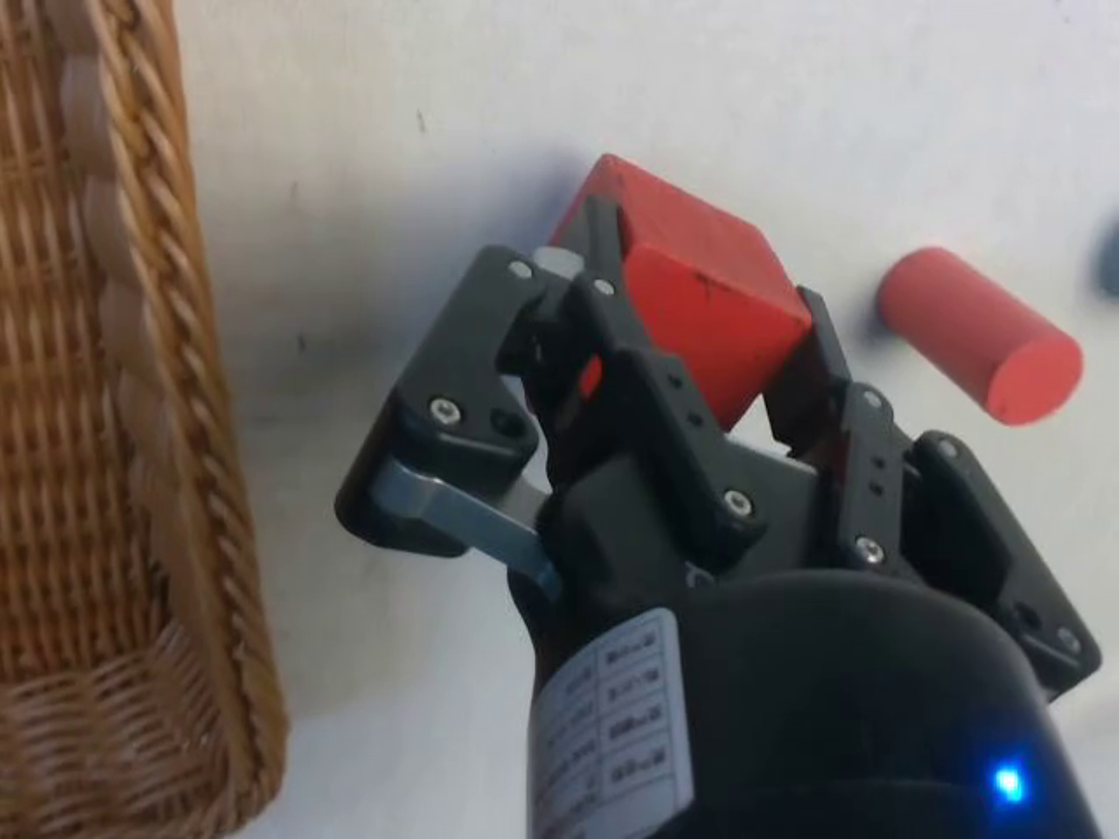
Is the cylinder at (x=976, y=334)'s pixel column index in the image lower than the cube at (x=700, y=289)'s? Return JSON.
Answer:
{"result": "no"}
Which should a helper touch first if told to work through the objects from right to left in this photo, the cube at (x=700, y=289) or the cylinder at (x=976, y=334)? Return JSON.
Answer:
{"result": "the cylinder"}
